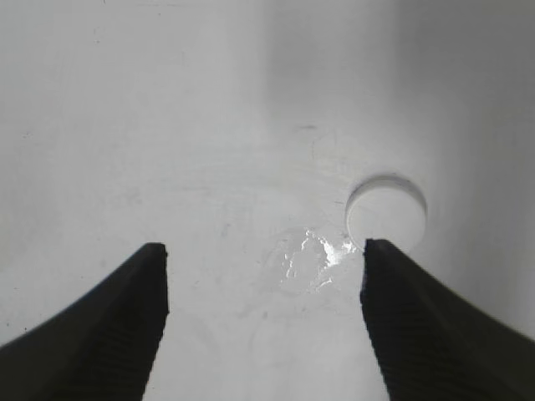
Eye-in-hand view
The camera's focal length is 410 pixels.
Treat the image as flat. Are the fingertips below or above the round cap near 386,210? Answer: below
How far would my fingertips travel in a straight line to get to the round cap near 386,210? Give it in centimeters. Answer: 11 centimetres
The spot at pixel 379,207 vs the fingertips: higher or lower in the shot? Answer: higher
